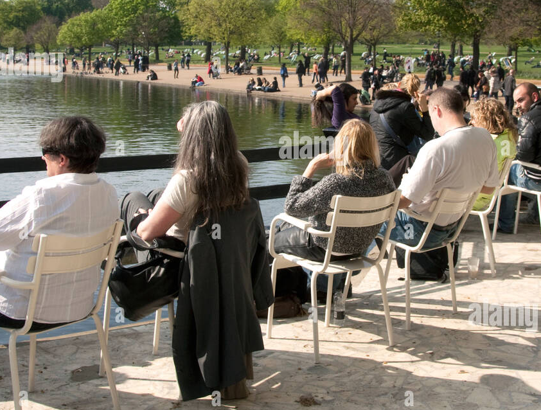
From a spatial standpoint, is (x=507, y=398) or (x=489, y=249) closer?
(x=507, y=398)

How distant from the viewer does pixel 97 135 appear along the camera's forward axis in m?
3.75

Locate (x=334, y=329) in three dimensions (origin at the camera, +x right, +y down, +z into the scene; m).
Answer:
(0.43, 0.84, 5.25)

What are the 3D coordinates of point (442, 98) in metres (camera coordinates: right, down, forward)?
(1.26, -0.78, 5.64)

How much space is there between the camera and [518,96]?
25.9 ft

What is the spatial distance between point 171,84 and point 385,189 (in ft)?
186

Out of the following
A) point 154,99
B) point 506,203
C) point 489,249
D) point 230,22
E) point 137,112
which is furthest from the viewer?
point 230,22

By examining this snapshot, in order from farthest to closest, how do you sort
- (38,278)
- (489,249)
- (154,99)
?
(154,99) → (489,249) → (38,278)

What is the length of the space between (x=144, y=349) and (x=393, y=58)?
6845 centimetres

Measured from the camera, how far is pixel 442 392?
4.20 meters

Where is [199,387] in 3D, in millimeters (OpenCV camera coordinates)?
(-354, 912, 3979)

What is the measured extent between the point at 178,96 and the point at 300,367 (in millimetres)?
46820

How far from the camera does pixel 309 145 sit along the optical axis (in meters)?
8.36

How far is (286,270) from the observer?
5.52m

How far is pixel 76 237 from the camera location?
3582 millimetres

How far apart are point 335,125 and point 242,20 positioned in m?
63.3

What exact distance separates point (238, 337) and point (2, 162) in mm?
2742

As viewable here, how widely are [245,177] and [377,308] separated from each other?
7.07 feet

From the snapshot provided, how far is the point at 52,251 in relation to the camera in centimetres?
355

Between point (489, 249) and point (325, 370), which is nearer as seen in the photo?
point (325, 370)

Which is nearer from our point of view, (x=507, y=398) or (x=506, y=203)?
(x=507, y=398)

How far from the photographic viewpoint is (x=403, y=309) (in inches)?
222

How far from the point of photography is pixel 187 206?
386 centimetres
